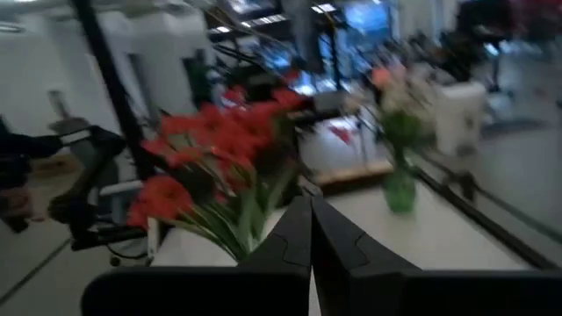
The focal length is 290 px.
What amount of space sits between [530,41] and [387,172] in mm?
5203

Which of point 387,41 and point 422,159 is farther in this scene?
point 387,41

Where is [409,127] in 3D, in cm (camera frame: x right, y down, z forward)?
(25.4, -6.4, 57.4)

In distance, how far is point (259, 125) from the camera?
290mm

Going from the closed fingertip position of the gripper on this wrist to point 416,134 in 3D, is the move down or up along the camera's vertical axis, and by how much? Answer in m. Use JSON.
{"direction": "up", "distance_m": 0.069}

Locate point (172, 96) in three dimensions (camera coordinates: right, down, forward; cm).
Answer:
(-213.4, -122.2, 547.5)

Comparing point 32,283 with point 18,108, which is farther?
point 18,108

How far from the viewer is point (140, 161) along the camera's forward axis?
72.3 cm

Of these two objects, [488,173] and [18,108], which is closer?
[488,173]

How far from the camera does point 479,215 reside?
0.595m

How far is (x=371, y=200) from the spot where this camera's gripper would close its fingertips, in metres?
0.685

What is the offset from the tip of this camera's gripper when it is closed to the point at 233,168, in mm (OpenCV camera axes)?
(-61, -10, 180)

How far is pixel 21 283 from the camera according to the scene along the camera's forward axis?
219.3cm

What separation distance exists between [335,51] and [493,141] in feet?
8.178

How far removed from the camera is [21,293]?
208.8cm

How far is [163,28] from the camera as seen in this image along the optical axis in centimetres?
502.5

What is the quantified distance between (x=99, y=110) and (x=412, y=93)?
5.749 meters

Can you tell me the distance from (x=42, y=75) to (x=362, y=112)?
17.514 feet

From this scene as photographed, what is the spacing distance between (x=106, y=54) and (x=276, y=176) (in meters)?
0.574

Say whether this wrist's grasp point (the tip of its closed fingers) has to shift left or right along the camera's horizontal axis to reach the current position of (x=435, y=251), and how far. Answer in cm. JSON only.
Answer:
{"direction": "right", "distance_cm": 27.8}

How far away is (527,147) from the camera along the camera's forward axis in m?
2.755

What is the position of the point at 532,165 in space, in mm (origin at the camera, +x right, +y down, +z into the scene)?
(2145, 50, 2436)

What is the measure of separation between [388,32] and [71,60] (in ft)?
17.556

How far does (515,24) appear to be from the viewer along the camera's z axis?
4.272 m

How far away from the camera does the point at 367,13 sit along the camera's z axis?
476.3 cm

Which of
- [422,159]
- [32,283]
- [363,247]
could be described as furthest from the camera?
[422,159]

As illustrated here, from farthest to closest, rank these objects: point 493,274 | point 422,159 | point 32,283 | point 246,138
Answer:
point 422,159 > point 32,283 > point 246,138 > point 493,274
